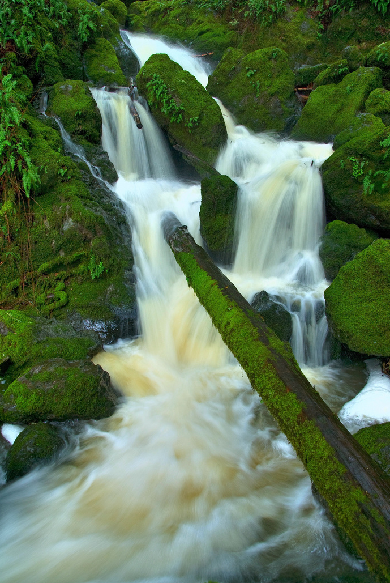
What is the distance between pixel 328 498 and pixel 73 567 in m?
1.95

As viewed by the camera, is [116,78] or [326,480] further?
[116,78]

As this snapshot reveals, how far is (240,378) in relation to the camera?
5282 millimetres

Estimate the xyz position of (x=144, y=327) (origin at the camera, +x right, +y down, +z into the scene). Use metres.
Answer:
(-0.92, 0.64, 6.10)

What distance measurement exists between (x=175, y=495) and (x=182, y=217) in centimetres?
621

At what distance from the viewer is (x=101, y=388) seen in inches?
169

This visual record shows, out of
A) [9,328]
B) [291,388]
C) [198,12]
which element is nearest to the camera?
[291,388]

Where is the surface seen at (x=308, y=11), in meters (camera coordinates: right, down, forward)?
(4.33, -10.71, 13.00)

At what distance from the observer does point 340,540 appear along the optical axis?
8.52 feet

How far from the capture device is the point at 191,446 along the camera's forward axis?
392cm

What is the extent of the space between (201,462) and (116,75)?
11.4 metres

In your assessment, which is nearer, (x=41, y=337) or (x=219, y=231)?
(x=41, y=337)

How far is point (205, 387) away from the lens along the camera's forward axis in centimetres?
507

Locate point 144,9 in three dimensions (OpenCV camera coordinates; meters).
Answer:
(-2.58, -14.42, 17.46)

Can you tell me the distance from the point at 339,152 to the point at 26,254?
21.8ft

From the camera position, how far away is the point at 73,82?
332 inches

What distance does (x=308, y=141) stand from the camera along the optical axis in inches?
399

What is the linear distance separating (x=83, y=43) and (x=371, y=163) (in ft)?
30.9

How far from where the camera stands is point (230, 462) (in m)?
3.70

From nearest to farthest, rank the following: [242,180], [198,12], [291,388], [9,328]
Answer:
[291,388] < [9,328] < [242,180] < [198,12]

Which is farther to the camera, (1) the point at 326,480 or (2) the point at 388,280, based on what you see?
(2) the point at 388,280

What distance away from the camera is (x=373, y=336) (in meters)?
4.80

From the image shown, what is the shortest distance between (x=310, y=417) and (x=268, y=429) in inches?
70.1
